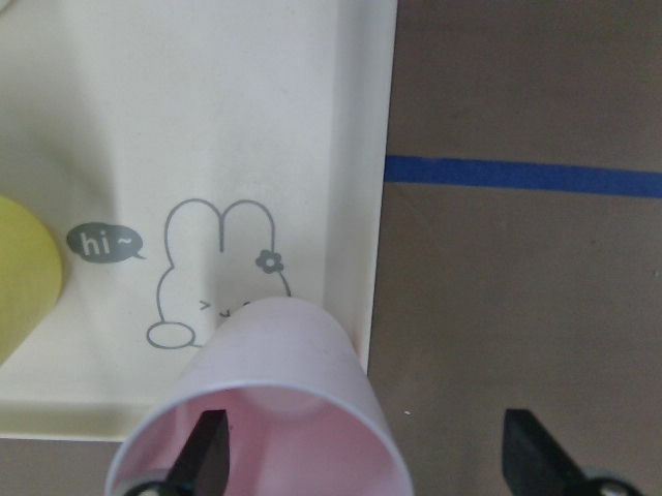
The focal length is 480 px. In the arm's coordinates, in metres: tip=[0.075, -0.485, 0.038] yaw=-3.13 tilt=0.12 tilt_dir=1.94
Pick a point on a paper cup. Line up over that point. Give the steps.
Paper cup: pixel (279, 366)
Going straight down, the gripper lands at: (370, 421)
Error right in the image: about -0.027 m
Error up in the image: about 0.034 m
Image right, in the arm's axes = (cos(yaw), sin(yaw)) = (cos(-3.13), sin(-3.13)) = (-1.000, -0.012)
Image up, in the arm's axes = (-sin(yaw), cos(yaw)) = (0.012, -1.000)
Move = error right * image right + error up * image up = -0.027 * (-1.000, -0.012) + 0.034 * (0.012, -1.000) = (0.027, -0.034) m
Goal = tip + move = (0.075, -0.485) + (0.027, -0.034) = (0.102, -0.519) m
Length of the move = sqrt(0.027^2 + (-0.034)^2) = 0.043 m
Lined up before moving (within 0.02 m)? 0.043 >= 0.02, so no
